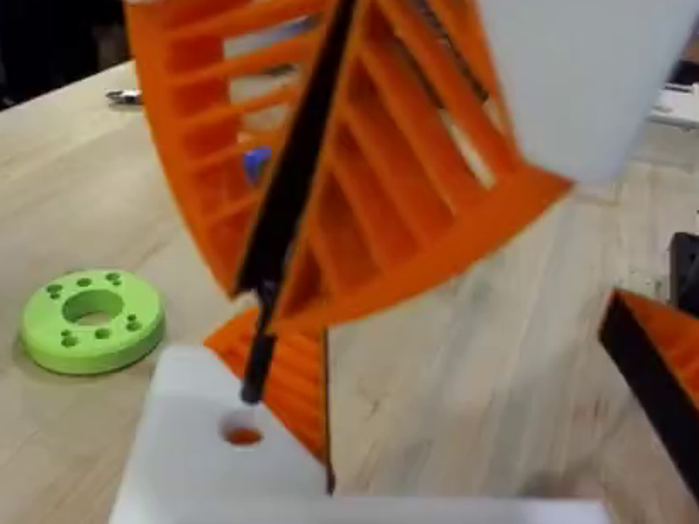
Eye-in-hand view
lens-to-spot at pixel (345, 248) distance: 0.12 m
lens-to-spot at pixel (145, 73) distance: 0.13 m
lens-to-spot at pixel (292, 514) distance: 0.10 m
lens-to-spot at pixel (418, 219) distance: 0.11 m
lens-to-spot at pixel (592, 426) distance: 0.38 m
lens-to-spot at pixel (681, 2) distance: 0.09 m
